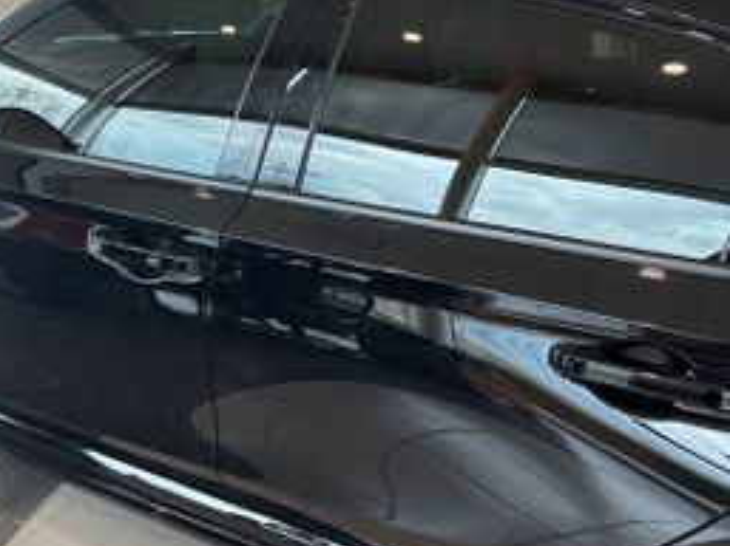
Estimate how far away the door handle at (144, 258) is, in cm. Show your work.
Edges: (84, 240), (202, 280)
Actual size ~ 24.0 cm
Apparent size = sqrt((202 - 84)**2 + (280 - 240)**2) = 125 px
Focal length ~ 850 px
Distance = focal length * actual size / apparent size = 850 * 24.0 / 125 = 163.2 cm
